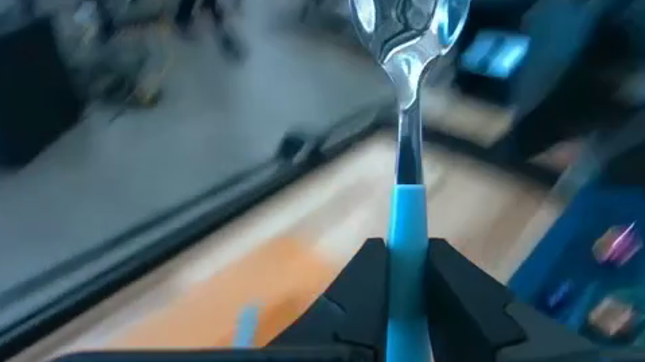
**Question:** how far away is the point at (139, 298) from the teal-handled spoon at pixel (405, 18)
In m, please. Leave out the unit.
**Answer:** 0.370

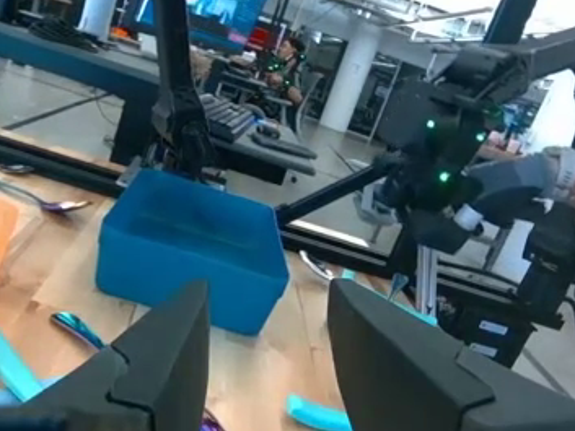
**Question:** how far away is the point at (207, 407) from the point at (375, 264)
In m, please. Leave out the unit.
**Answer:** 0.483

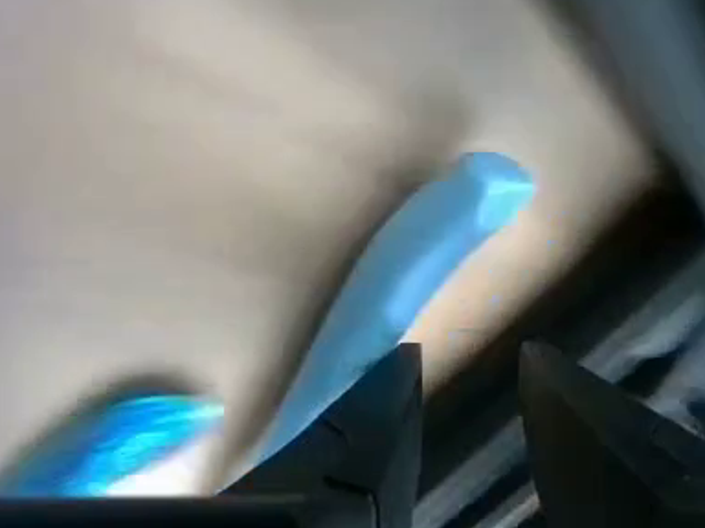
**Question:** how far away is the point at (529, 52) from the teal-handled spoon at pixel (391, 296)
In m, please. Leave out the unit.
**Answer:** 0.046

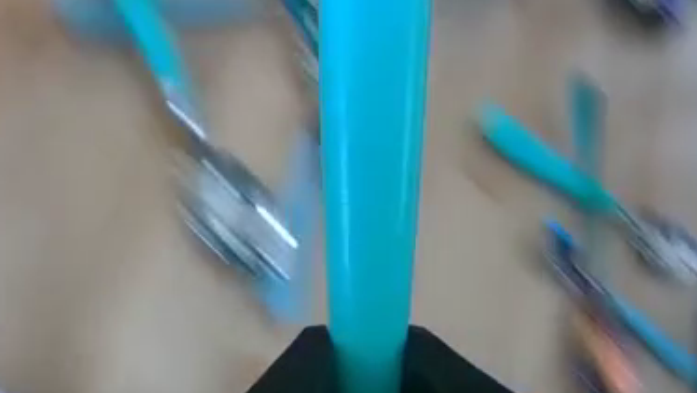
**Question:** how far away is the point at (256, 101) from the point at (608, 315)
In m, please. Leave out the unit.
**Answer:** 0.250

